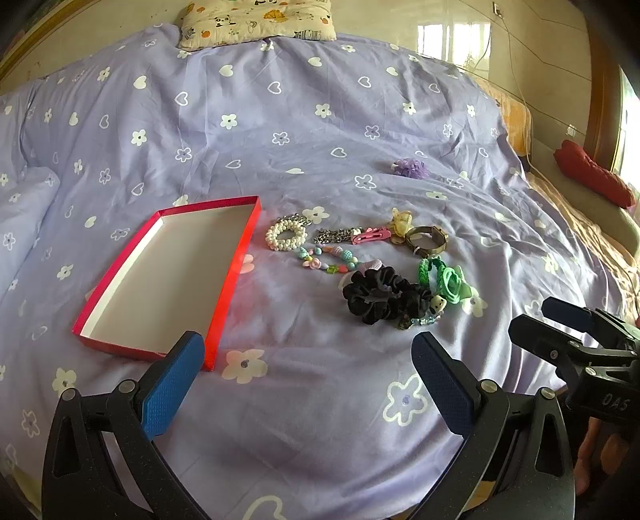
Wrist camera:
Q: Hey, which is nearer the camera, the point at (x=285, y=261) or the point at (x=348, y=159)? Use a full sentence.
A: Of the point at (x=285, y=261) and the point at (x=348, y=159), the camera is closer to the point at (x=285, y=261).
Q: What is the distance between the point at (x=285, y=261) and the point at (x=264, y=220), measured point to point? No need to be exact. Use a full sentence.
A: The distance of the point at (x=285, y=261) from the point at (x=264, y=220) is about 4 inches.
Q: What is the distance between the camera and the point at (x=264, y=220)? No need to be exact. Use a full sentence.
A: The point at (x=264, y=220) has a depth from the camera of 15 inches.
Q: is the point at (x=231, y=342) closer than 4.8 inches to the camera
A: no
